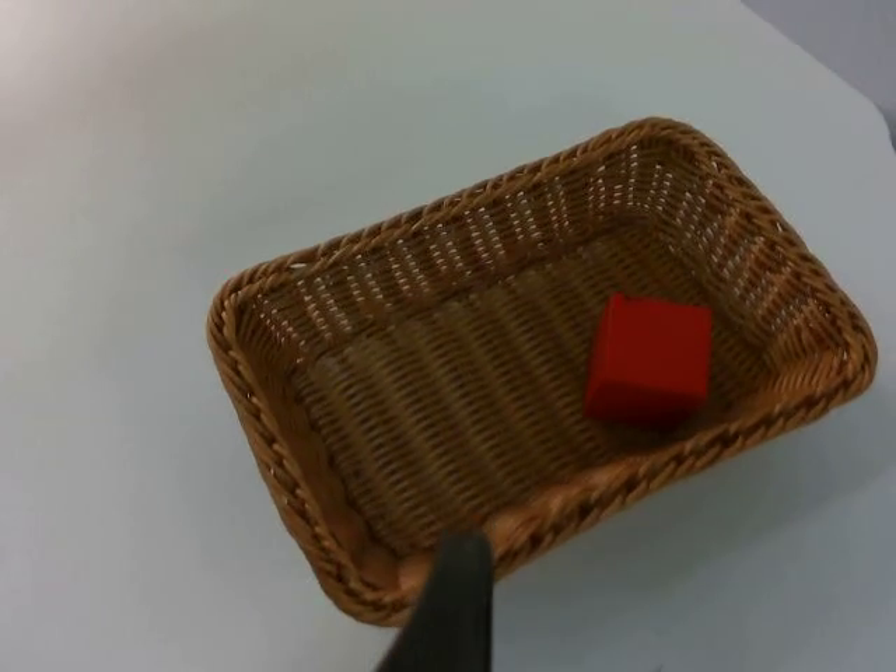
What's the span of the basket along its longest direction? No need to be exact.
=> About 295 millimetres.
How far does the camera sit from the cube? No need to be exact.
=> About 404 millimetres.
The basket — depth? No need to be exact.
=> About 379 millimetres.
